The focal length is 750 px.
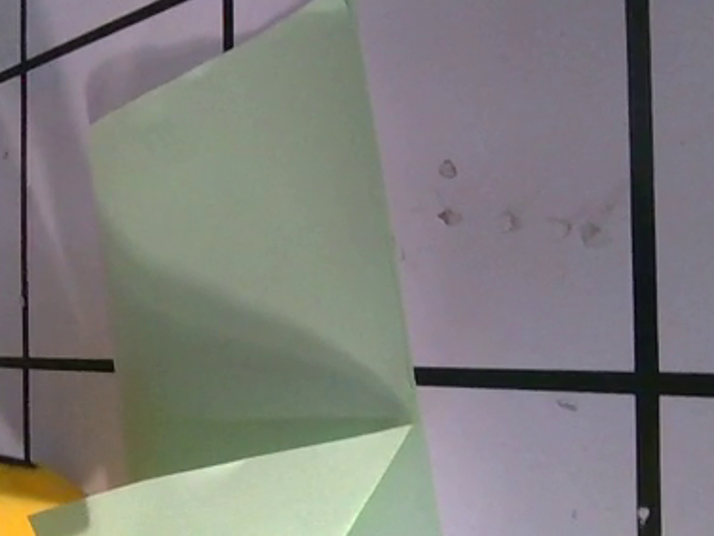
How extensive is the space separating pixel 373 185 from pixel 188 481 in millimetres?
80

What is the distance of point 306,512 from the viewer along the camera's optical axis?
168 millimetres

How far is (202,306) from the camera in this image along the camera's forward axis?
0.194 metres

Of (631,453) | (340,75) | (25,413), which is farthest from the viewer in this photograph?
(25,413)

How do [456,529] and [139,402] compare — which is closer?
[456,529]

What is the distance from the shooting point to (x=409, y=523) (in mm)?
153

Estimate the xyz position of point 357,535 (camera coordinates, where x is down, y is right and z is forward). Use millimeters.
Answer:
(58, 0, 161)

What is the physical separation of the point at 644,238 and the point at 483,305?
32mm

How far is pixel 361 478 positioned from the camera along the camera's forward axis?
16.1 centimetres

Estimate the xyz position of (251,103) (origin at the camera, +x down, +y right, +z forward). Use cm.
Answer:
(-4.0, -2.6, 18.7)

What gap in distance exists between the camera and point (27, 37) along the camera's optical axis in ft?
0.830

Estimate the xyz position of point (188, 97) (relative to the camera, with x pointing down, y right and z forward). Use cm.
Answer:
(-4.5, -4.5, 20.1)

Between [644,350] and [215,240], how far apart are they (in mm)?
109

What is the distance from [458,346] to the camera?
0.149 meters

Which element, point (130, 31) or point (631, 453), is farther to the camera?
point (130, 31)

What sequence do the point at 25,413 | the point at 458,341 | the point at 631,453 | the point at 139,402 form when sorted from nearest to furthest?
the point at 631,453 < the point at 458,341 < the point at 139,402 < the point at 25,413

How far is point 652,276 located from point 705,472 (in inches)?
1.29

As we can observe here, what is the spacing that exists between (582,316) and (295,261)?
6.9 centimetres

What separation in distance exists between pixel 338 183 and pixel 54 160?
11.8cm

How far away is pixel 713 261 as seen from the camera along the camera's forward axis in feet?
0.402

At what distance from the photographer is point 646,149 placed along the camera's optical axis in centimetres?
13.0

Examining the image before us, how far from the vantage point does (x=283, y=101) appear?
0.592 ft
